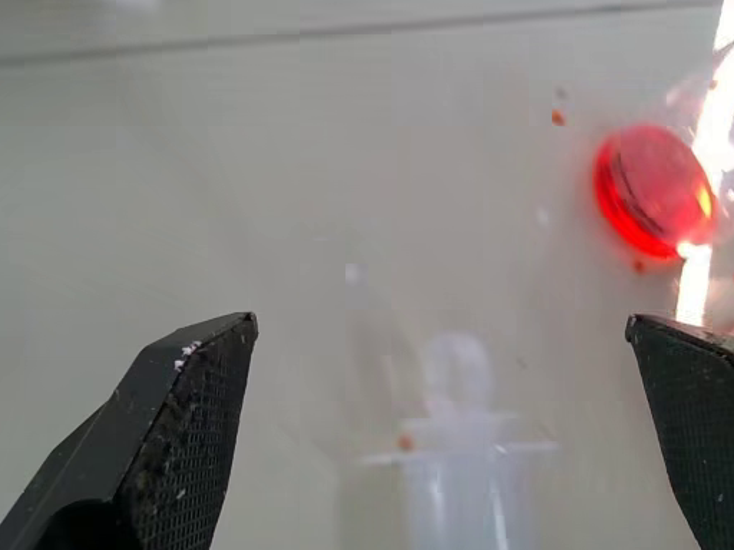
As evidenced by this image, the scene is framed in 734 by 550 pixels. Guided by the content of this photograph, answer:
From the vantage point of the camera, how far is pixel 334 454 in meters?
0.172

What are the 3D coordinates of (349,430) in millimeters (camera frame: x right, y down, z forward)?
(-5, 49, 178)

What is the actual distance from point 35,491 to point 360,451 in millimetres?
126

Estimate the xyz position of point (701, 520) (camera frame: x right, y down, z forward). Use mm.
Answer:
(47, 35, 76)

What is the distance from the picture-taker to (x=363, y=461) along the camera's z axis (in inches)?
6.88

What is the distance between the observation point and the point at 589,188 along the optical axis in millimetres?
266

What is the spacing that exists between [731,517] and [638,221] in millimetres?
203

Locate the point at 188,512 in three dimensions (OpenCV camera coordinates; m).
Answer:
(-0.022, 0.029, 0.069)

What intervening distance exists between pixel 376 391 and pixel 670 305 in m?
0.158

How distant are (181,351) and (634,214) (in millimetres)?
230

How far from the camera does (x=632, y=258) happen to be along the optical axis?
260mm

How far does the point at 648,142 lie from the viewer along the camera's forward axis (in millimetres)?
256

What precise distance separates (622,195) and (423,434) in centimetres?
14.5

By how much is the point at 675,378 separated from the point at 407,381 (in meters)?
0.113

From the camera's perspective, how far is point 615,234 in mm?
261

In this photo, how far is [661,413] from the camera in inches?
3.50

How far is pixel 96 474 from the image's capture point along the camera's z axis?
2.27 inches

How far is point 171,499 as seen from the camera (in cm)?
6.5
